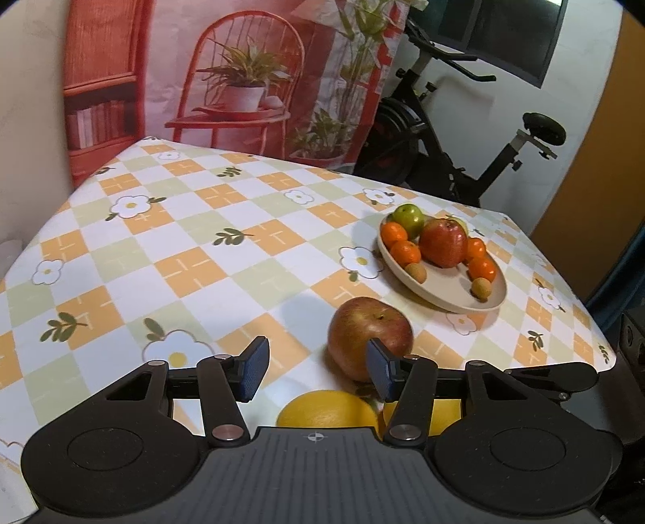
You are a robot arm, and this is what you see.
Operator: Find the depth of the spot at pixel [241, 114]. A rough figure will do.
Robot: about 82 cm
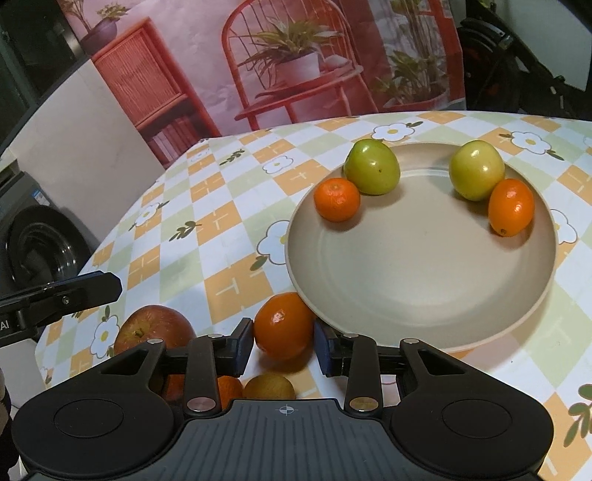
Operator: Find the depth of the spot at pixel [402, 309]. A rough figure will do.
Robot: about 15 cm
